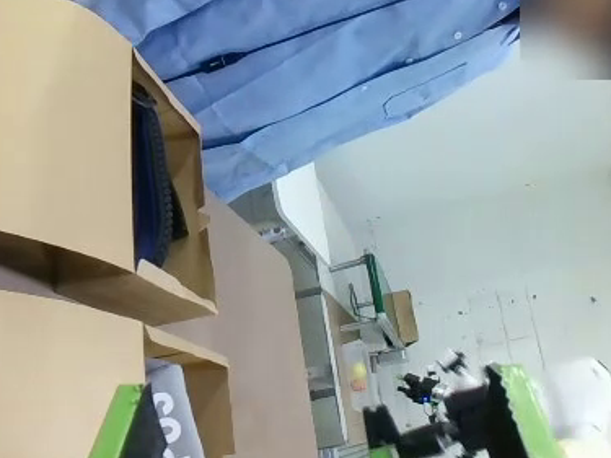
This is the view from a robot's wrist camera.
* **estimated 3D distance, the spot at (577, 198) to the spot at (261, 271):** 3.61 m
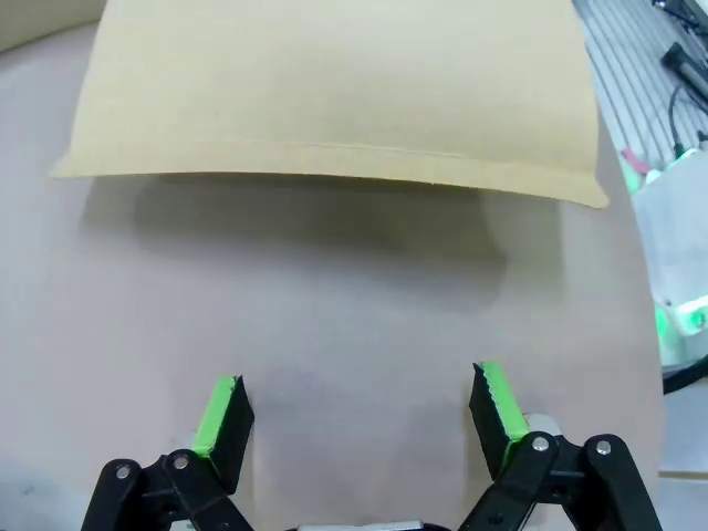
* **estimated 3D distance, the spot at (511, 257) to the spot at (91, 339):** 0.20 m
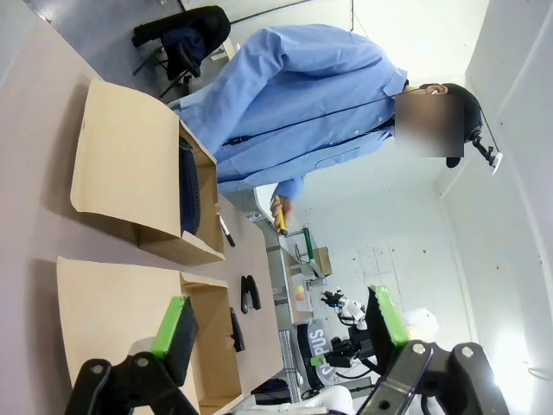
* **estimated 3D distance, the spot at (499, 91) to the spot at (505, 316):** 2.27 m
